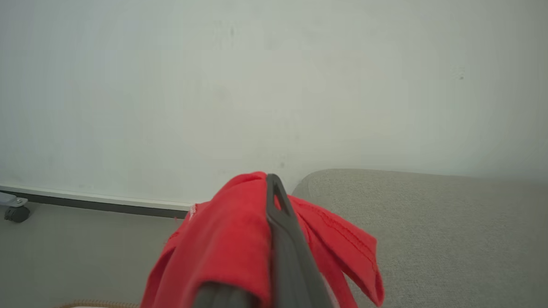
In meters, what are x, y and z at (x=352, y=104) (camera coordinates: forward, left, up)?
(0.569, -0.196, 0.124)

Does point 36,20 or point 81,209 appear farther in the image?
point 81,209

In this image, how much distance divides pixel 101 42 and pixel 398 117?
2.461ft

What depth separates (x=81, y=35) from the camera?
0.533m

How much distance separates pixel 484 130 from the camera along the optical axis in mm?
575

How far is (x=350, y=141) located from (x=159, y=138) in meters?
0.528

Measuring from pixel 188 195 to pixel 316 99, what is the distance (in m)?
0.486

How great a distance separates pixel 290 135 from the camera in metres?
0.612

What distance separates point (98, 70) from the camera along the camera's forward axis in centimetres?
56.5

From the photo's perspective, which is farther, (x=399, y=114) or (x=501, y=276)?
(x=399, y=114)

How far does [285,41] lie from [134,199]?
664 mm

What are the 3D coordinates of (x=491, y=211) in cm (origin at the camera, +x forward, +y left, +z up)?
(36.5, -37.5, -9.8)

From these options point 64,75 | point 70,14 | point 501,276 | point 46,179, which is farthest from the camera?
point 46,179

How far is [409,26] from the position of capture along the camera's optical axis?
1.616ft

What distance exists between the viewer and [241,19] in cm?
50.7

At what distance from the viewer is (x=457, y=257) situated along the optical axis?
279 mm

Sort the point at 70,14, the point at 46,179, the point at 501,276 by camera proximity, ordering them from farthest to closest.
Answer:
the point at 46,179 → the point at 70,14 → the point at 501,276

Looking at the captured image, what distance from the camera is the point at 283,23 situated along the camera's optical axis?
0.505 metres

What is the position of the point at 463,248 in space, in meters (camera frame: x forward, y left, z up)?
(0.292, -0.263, -0.130)

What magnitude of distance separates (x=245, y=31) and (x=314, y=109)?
23.6cm

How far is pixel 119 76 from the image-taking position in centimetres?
56.9

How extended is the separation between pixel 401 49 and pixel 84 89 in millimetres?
791

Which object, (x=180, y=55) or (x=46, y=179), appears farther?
(x=46, y=179)
